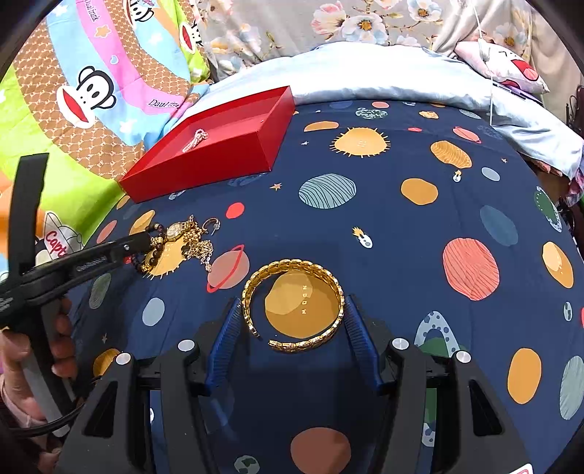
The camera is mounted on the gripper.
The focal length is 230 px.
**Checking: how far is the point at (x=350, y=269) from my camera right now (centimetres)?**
Measured from the camera, the point at (x=350, y=269) is 13.8 cm away.

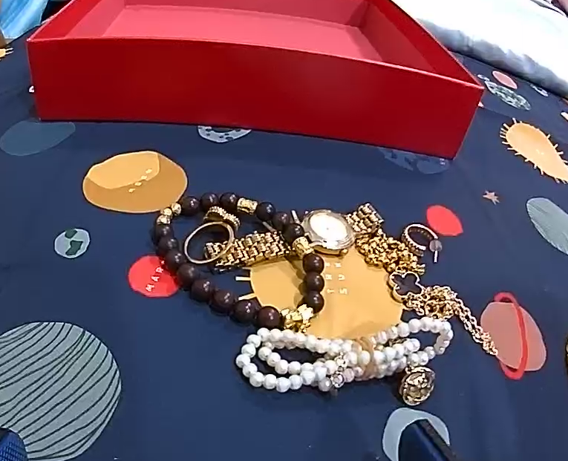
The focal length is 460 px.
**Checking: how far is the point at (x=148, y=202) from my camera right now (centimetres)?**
Measured from the camera, the point at (x=148, y=202) is 18.4 cm away.

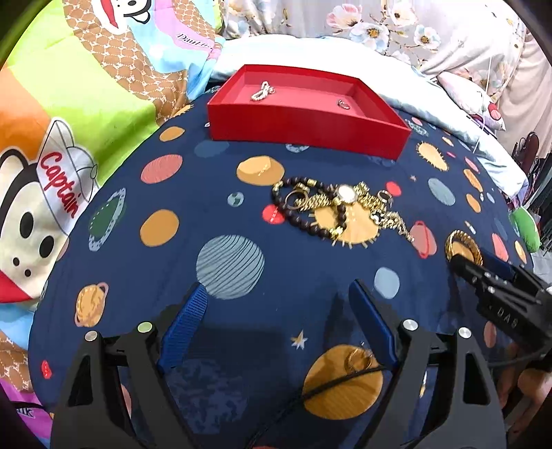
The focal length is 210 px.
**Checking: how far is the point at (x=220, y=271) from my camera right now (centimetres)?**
Measured from the camera, the point at (x=220, y=271) is 13.9 cm away.

